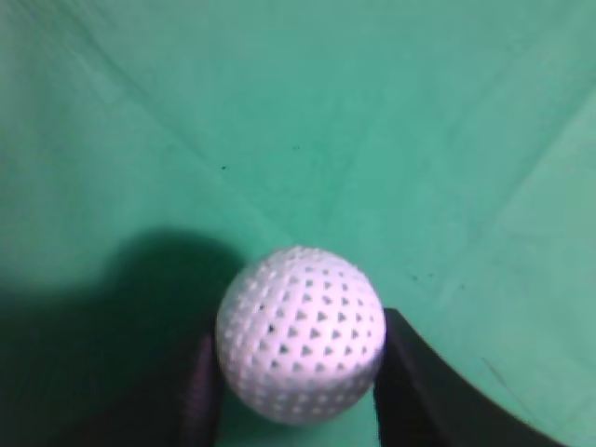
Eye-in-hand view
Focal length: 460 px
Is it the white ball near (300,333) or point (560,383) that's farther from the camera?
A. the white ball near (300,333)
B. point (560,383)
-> B
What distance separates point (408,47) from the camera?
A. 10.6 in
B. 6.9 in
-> B
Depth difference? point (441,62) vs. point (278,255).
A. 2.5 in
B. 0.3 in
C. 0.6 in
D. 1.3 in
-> A
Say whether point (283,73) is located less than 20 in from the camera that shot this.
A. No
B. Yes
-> B
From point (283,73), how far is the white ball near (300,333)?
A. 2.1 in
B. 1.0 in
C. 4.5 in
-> C
